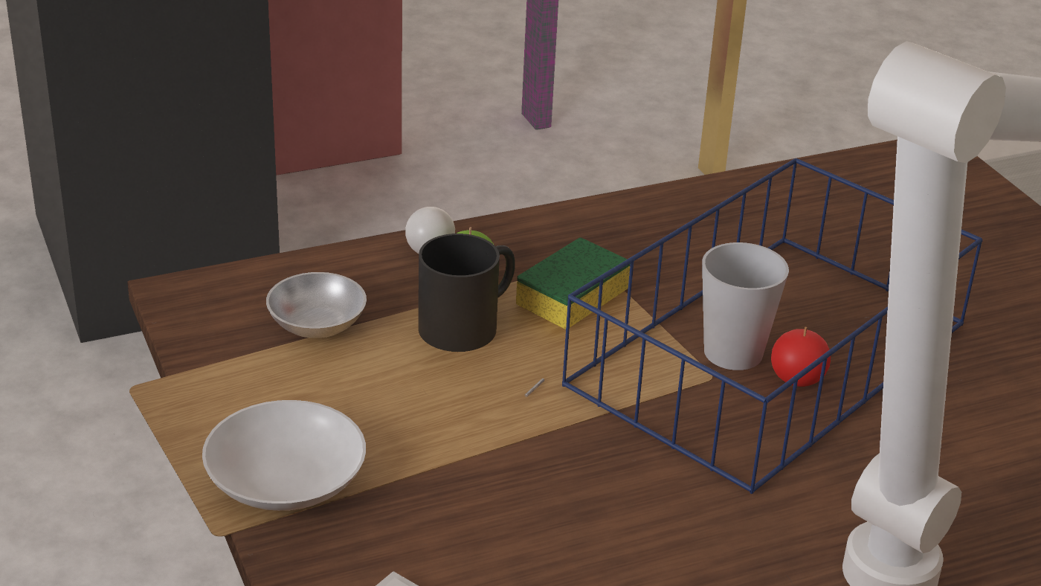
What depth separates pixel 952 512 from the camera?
1463mm

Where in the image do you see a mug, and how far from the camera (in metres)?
[462,298], 1.736 metres

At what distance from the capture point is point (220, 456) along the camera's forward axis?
5.211 ft

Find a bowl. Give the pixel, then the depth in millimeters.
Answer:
[284,454], 1617 millimeters

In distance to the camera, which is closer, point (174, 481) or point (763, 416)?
point (763, 416)

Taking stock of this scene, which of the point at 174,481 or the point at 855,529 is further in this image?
the point at 174,481

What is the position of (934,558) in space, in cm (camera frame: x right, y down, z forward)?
(36.5, 23.4, 149.0)

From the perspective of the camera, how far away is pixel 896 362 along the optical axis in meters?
1.329

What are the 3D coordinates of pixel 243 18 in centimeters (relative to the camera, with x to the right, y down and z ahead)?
(-49.1, -48.7, 299.3)

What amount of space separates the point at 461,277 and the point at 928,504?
0.538 meters

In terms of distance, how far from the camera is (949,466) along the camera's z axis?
1.651 m

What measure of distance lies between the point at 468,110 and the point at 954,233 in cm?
290.2

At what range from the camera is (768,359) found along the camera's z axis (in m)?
1.787

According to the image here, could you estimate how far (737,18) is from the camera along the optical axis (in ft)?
11.849

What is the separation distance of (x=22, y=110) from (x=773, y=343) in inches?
82.93

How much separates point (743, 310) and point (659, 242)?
11.6 cm

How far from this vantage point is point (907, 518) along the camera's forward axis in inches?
56.43

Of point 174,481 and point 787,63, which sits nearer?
point 174,481

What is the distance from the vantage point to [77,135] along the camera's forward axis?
2.988 meters
